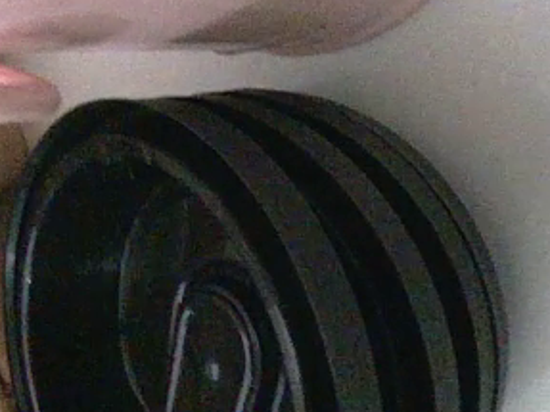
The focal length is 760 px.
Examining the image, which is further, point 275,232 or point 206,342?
point 206,342

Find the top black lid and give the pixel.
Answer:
[269,374]

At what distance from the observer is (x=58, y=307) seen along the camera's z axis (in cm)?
14.7

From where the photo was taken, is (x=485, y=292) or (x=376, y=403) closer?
(x=376, y=403)

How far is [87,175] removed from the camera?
0.411ft

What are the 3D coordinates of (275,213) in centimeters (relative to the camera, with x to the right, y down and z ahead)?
(0.0, 0.1, 9.3)

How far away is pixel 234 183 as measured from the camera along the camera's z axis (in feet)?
0.313

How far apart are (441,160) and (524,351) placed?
0.125 feet

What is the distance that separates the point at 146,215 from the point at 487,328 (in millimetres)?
63

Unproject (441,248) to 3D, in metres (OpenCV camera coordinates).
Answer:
(0.025, 0.006, 0.114)

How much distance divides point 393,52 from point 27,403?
0.098m

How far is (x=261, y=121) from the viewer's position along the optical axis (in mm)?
110

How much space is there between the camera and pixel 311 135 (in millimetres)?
112

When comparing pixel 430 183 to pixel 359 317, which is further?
pixel 430 183

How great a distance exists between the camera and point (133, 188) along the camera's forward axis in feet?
0.434

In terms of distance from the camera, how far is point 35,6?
0.079 m

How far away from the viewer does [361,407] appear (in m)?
0.090

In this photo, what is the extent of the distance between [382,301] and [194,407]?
0.049 metres
